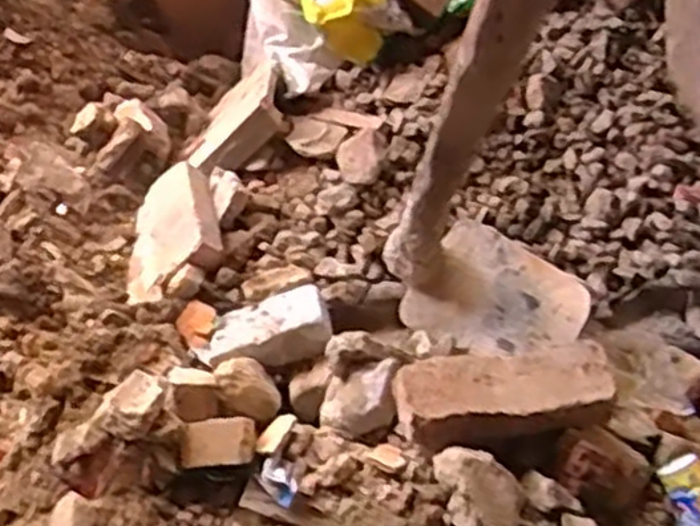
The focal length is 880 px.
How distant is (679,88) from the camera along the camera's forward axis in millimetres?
1120

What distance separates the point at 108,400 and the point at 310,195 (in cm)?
37.8

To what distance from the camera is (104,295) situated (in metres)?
1.095

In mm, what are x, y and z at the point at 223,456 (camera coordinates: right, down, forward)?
(-124, 190, 870)

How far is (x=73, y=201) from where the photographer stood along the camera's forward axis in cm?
115.4

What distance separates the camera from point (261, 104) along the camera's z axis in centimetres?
117.7

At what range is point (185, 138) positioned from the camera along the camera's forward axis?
1320mm

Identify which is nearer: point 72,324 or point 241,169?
point 72,324

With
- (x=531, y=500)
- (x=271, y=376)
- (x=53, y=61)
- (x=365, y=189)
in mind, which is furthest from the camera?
(x=53, y=61)

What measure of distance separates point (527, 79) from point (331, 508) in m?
0.598

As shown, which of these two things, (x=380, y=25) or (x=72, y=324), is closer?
(x=72, y=324)

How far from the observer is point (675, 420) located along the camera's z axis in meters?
0.963

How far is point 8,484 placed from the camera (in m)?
0.912

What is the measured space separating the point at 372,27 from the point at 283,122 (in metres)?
0.179

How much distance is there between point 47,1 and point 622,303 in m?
0.993

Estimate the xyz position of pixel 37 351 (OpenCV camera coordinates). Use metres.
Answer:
(-0.349, 0.099, 0.975)

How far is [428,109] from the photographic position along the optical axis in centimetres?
115.0

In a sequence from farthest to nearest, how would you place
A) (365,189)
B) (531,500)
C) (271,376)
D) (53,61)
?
1. (53,61)
2. (365,189)
3. (271,376)
4. (531,500)

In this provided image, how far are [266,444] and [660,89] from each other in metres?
0.663

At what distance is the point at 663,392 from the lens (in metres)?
0.999

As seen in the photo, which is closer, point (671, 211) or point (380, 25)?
point (671, 211)

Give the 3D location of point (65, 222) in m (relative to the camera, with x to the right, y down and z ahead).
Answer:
(-0.374, -0.053, 1.142)

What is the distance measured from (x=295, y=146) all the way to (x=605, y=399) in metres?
0.515
